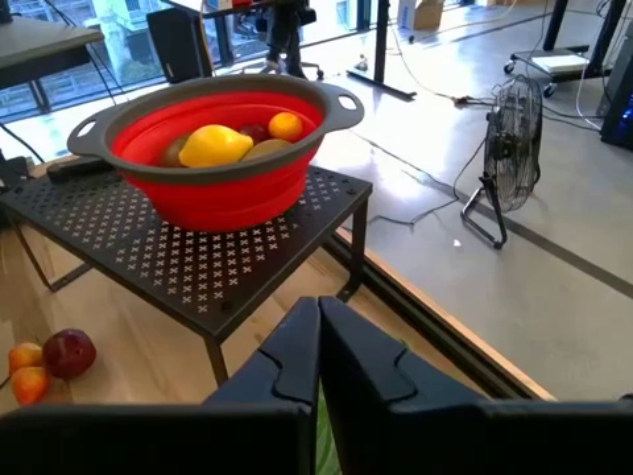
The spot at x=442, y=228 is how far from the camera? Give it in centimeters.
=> approximately 194.9 centimeters
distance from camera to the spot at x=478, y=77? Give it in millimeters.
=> approximately 3407 millimeters
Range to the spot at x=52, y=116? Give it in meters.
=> approximately 3.202 meters
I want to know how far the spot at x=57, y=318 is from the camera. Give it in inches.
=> approximately 18.2 inches
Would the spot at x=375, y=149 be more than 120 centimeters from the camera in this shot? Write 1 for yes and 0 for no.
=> 1
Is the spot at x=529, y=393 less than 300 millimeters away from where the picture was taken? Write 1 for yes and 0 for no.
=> 0
